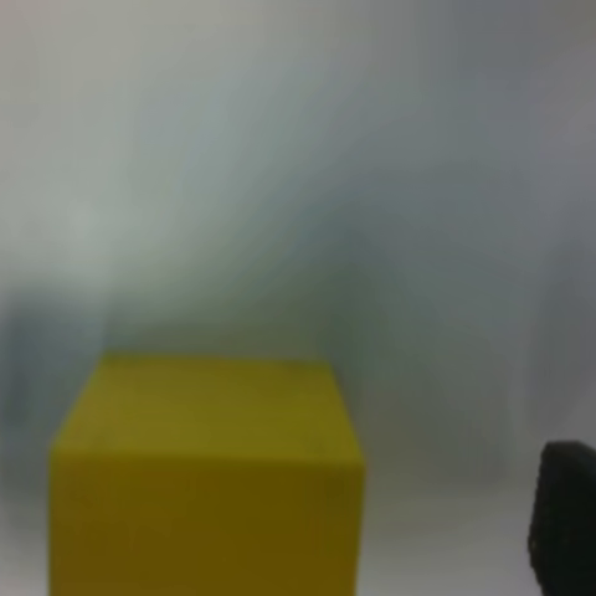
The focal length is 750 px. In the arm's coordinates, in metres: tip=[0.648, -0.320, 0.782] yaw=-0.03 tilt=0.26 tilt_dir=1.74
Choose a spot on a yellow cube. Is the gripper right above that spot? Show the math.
Yellow cube: at (209, 472)
Where the gripper would land: (238, 487)
Offset right in the picture ≈ -0.003 m
Offset up in the picture ≈ 0.013 m
Picture right, in the arm's axes = (cos(yaw), sin(yaw)) = (cos(-0.03), sin(-0.03)) = (1.000, -0.030)
Picture up, in the arm's axes = (-sin(yaw), cos(yaw)) = (0.030, 1.000)
Move = offset right × picture right + offset up × picture up = -0.003 × (1.000, -0.030) + 0.013 × (0.030, 1.000) = (-0.003, 0.013) m
Goal = tip + move = (0.648, -0.320) + (-0.003, 0.013) = (0.645, -0.307) m
Distance to move = √((-0.003)² + 0.013²) = 0.013 m
Lined up (within 0.02 m)? 0.013 < 0.02, so yes
